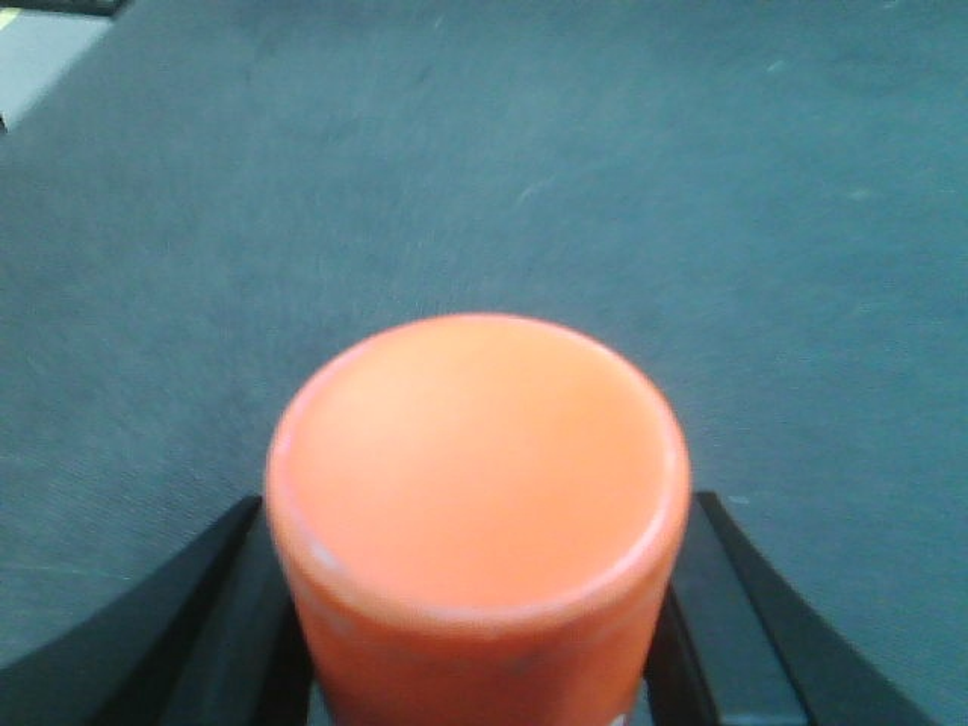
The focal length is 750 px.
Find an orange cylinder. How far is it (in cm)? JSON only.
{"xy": [478, 472], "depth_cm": 7.9}
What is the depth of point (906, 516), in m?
0.272
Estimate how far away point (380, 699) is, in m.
0.076
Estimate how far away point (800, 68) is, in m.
0.487
